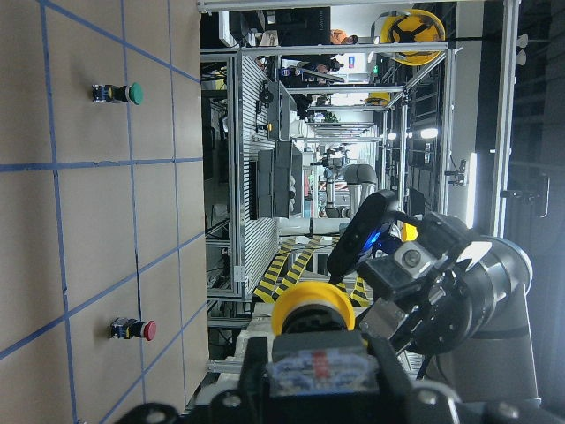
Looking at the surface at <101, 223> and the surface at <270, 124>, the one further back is the surface at <270, 124>.
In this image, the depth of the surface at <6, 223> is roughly 53 centimeters.
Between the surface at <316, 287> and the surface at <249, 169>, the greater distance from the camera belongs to the surface at <249, 169>.
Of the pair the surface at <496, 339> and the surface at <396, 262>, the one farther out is the surface at <496, 339>.
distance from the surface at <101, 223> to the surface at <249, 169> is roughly 124 centimeters
